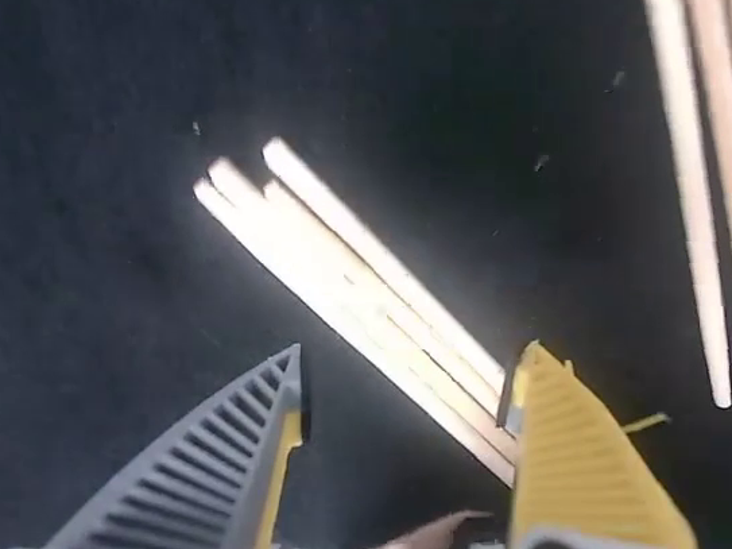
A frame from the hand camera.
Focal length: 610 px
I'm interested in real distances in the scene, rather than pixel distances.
The spot at pixel (285,366) and the spot at pixel (618,536): distance? A rough figure will do.
Answer: 66 millimetres
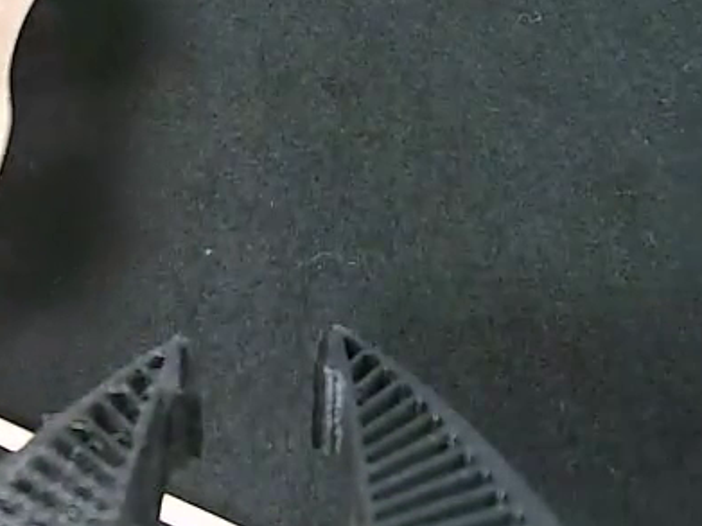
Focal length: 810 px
The spot at pixel (13,428) and the spot at pixel (282,297): distance? A rough figure will do.
Answer: 72 millimetres
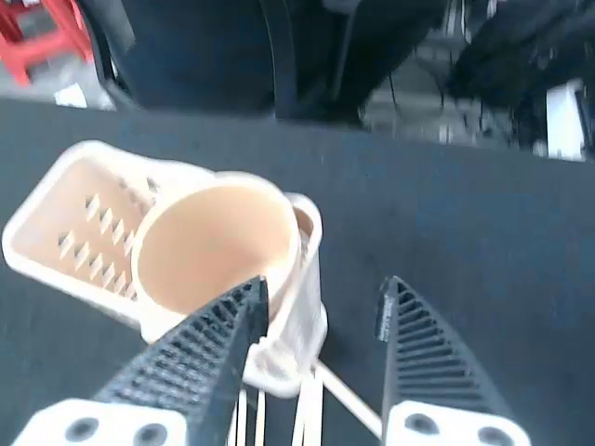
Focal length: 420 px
The spot at pixel (55,329) and the spot at pixel (416,122): distance? A rough figure will do.
Answer: 1015 millimetres
